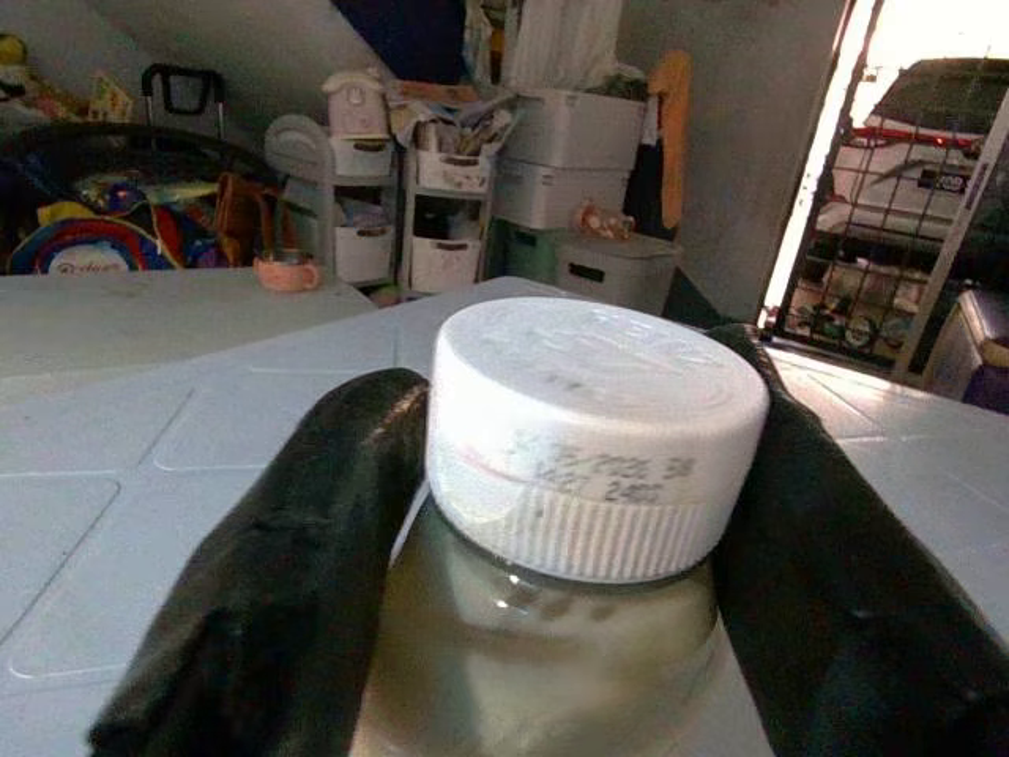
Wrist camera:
1. I need the width of the white cap @ column 593, row 429.
3.6 cm
2. What's the depth to the bottle @ column 552, row 614?
6.9 cm
3. how far away is the white cap @ column 593, row 429 from the camera in this shot
6.1 cm
